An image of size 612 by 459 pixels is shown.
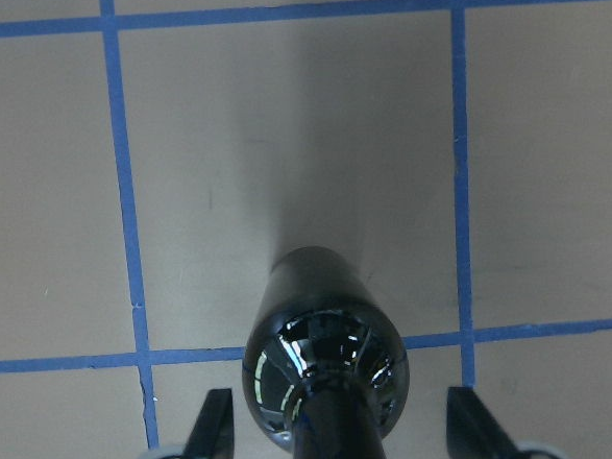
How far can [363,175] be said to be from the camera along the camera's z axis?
1.136 feet

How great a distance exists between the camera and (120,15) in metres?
0.329

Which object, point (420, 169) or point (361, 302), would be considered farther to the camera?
point (420, 169)

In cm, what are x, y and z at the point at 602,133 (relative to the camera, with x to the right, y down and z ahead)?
(21.3, -6.9, 34.8)

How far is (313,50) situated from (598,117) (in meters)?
0.210

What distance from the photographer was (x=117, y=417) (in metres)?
0.361

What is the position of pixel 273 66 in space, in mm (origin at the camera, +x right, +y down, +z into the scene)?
(-22, -113, 336)

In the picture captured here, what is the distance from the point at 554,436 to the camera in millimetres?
373

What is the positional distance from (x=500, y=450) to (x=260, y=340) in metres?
0.099

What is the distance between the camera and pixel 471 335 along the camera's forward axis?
362 mm

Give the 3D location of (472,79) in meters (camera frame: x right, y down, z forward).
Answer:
(0.117, -0.105, 0.341)

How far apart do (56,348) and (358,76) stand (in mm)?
295

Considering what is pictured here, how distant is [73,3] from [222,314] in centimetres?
23.8

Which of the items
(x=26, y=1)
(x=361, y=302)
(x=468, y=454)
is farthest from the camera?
(x=26, y=1)

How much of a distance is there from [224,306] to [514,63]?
0.270 m

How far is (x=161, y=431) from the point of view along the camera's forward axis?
363 millimetres

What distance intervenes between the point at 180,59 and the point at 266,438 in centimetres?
28.4

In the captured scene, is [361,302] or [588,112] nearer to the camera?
[361,302]

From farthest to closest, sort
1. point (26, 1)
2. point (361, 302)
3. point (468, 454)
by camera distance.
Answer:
point (26, 1)
point (361, 302)
point (468, 454)

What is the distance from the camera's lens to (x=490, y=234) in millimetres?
354

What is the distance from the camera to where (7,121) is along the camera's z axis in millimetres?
335

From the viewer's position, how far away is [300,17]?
0.333 m

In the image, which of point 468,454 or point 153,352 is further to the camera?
point 153,352
